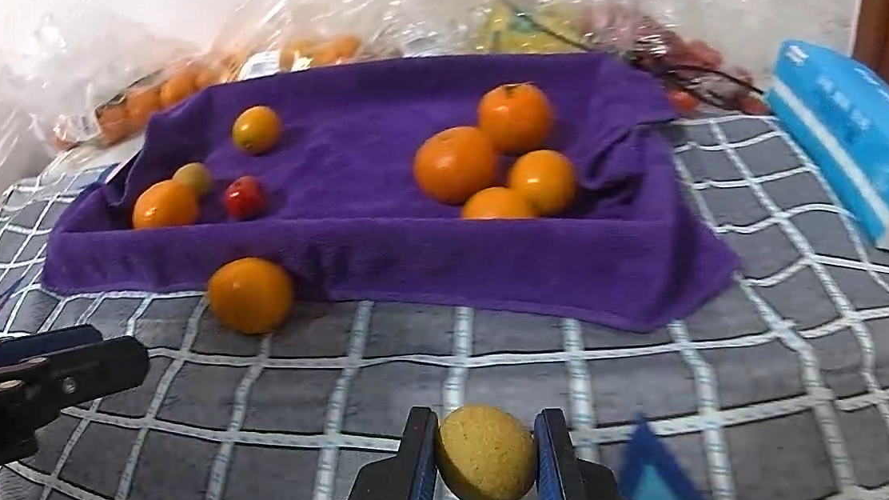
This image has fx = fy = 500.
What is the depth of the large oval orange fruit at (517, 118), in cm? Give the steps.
Real size ≈ 4.2 cm
Edge pixels: (478, 118), (553, 118)
Apparent size = 553 - 478 = 75 px
Distance = focal length × real size / apparent size = 500 × 4.2 / 75 = 28.0 cm
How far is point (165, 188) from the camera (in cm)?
23.0
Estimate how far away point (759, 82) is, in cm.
34.7
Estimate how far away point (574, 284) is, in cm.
18.5
